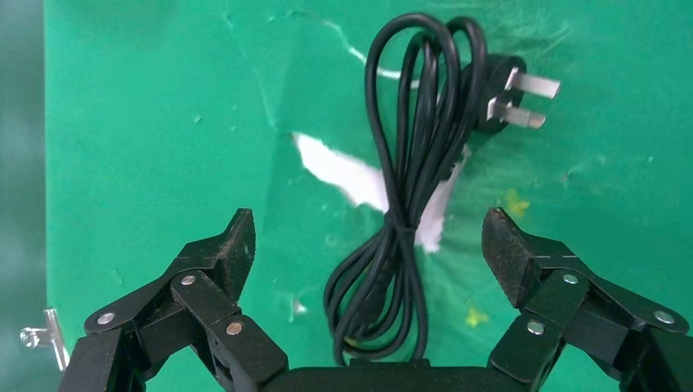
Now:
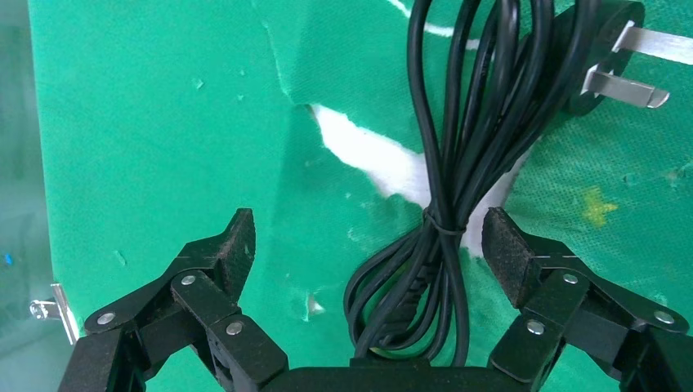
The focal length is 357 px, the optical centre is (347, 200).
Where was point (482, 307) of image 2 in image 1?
[438, 294]
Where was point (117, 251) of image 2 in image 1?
[114, 271]
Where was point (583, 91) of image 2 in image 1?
[488, 116]
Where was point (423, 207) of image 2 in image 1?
[384, 212]
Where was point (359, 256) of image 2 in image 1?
[335, 259]
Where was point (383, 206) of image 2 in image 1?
[353, 214]
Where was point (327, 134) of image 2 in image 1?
[305, 156]
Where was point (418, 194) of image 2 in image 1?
[380, 202]
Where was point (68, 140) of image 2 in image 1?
[72, 170]
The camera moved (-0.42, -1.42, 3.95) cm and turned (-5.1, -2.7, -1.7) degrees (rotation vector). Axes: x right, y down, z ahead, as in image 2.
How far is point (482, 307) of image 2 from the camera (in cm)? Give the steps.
Same point in image 1: (438, 294)
Lens distortion: small
Without the rotation = (438, 294) rotated by (5.1, 2.7, 1.7) degrees = (452, 265)
Disparity in y = 265 - 307 = -42 px
Pixels from centre = 265 - 200 = 65 px
Depth = (focal length * move down - pixels from centre * move ahead) / disparity = (357 * (-1.42) - 65 * 3.95) / (-42) = (-506.94 - 256.75) / (-42) = -763.69 / (-42) = 18.2 cm
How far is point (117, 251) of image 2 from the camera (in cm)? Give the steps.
Same point in image 1: (114, 271)
Lens distortion: small
Without the rotation = (114, 271) rotated by (5.1, 2.7, 1.7) degrees = (139, 231)
Disparity in x = 139 - 117 = 22 px
Pixels from centre = 139 - 347 = -208 px
Depth = (focal length * move right - pixels from centre * move ahead) / disparity = (357 * (-0.42) - (-208) * 3.95) / 22 = (-149.94 - (-821.6)) / 22 = 671.66 / 22 = 30.5 cm
